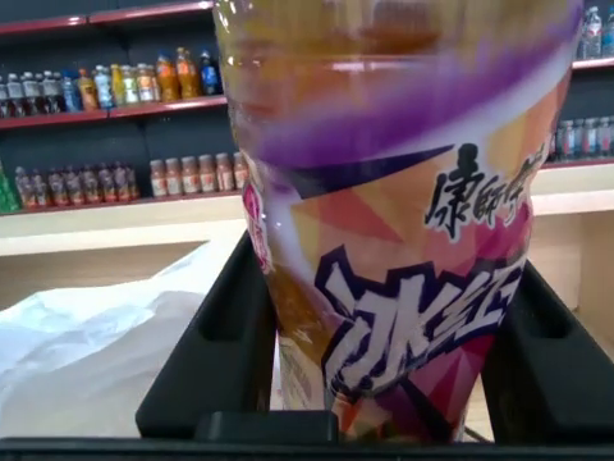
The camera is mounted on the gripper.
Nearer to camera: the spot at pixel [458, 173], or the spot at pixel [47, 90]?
The spot at pixel [458, 173]
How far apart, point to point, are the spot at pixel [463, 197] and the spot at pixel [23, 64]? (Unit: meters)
Roughly 2.134 m
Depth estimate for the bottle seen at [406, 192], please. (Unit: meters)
Roughly 0.062 m
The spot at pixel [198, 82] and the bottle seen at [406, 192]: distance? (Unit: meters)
Roughly 1.840 m
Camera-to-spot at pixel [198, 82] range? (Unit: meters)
Roughly 1.742 m
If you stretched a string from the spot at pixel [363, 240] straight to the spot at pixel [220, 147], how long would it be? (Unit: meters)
Roughly 1.946 m
